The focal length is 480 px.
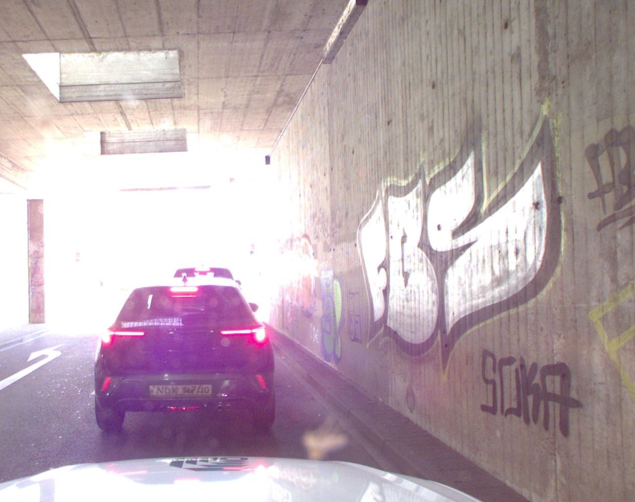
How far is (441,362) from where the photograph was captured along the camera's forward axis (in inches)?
175

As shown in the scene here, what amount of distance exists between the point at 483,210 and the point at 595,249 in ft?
3.35

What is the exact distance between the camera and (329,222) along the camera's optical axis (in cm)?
780

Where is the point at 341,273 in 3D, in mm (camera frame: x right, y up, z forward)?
(259, -339, 7216)

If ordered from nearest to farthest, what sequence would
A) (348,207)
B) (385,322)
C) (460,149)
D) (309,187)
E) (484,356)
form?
(484,356), (460,149), (385,322), (348,207), (309,187)

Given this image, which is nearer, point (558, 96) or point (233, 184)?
point (558, 96)

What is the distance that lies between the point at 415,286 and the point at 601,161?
88.5 inches

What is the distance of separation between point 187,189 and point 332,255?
11150 millimetres

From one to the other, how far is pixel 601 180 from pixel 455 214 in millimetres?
1396

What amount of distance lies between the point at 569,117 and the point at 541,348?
4.32 ft

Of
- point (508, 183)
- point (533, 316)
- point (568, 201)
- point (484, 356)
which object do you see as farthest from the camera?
point (484, 356)

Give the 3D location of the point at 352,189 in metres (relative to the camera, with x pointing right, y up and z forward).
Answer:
(0.37, 0.79, 6.73)

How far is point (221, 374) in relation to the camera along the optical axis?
4.27m

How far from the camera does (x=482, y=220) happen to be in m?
3.86

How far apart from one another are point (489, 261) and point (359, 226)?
280 cm

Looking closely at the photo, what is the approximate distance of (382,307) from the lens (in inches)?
227

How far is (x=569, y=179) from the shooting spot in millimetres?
3084

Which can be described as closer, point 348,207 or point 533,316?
point 533,316

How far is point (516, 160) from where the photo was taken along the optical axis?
11.5ft

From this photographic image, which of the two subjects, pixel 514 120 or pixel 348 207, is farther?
pixel 348 207

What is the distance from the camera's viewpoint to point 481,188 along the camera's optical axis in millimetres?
3888

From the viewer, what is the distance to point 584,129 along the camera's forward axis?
2992 millimetres

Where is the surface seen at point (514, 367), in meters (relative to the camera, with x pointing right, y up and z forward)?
(1.21, -0.76, 3.49)
